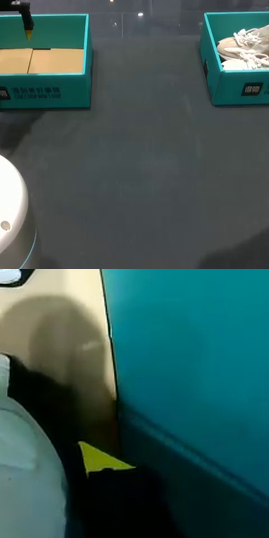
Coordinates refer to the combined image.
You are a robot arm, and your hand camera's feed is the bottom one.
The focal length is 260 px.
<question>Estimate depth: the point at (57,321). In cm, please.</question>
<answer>14.4 cm</answer>
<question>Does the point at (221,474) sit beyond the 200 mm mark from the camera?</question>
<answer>no</answer>
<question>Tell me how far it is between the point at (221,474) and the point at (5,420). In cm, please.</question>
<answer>7.5 cm</answer>
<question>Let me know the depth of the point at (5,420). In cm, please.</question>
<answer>7.6 cm</answer>
